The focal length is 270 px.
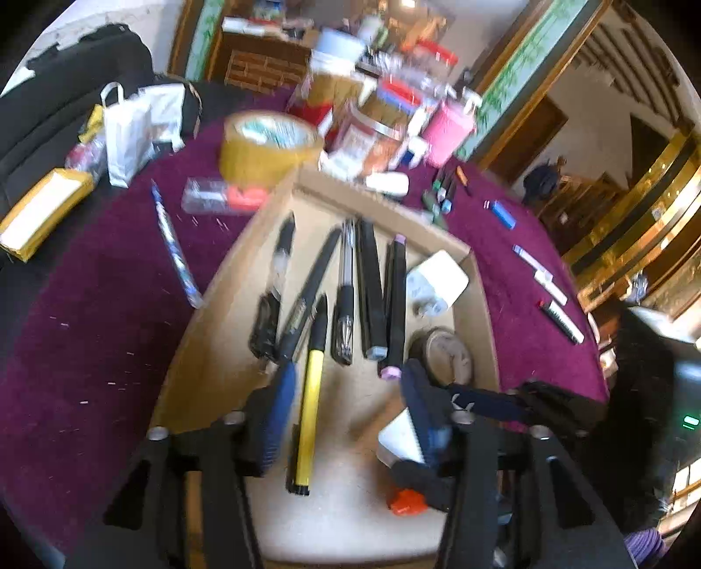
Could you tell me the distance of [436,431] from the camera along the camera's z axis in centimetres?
7.4

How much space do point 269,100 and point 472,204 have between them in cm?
45.0

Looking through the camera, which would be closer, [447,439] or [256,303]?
[447,439]

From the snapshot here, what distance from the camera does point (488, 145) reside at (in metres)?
1.137

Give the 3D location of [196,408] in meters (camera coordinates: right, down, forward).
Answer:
(-0.086, 0.065, 0.125)

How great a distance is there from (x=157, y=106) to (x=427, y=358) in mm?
1034

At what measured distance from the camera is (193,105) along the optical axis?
714mm

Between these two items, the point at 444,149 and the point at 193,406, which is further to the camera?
the point at 444,149

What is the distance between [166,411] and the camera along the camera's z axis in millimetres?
94

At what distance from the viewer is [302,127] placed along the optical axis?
26.3 centimetres

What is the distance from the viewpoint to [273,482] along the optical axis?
4.71 inches

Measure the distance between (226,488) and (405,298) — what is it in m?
0.195

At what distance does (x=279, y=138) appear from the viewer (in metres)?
0.267

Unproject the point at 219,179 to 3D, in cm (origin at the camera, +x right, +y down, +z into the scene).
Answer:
(-13.1, -11.6, 23.2)

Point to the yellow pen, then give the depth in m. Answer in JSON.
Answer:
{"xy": [309, 416], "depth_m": 0.144}

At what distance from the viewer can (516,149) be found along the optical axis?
12.263ft

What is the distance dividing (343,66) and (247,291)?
353mm

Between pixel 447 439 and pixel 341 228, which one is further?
pixel 341 228
